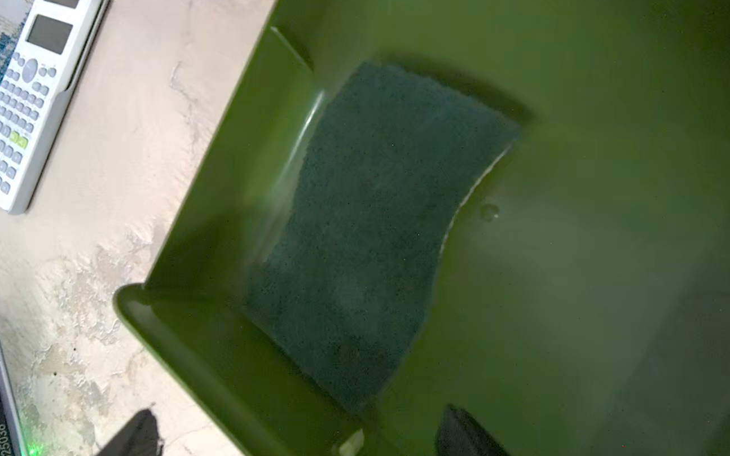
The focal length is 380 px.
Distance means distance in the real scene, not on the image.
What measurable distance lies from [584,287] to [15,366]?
34.2 centimetres

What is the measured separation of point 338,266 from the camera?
0.162 metres

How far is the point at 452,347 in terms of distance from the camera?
0.155 m

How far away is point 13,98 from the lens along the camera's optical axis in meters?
0.251

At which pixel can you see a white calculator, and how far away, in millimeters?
[36,93], 246 millimeters

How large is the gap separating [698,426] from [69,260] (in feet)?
1.044

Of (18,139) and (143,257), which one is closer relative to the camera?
(143,257)

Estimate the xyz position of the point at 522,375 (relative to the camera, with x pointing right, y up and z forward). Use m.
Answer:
(0.054, -0.049, 0.149)

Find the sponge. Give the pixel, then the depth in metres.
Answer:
[374,234], 0.160 metres

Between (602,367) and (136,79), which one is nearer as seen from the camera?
(602,367)

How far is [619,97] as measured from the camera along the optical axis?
0.147m

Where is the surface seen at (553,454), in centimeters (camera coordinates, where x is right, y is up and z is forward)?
(6.2, -7.2, 14.4)

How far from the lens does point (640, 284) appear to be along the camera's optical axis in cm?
14.4

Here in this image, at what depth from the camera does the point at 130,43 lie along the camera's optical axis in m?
0.243

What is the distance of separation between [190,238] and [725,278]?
187 mm

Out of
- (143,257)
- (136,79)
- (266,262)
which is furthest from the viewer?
(136,79)

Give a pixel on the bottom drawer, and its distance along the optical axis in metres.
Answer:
(233, 147), 0.159 metres

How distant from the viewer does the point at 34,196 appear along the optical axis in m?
0.252

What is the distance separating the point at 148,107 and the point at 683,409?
285 millimetres

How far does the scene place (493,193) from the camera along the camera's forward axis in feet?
0.516
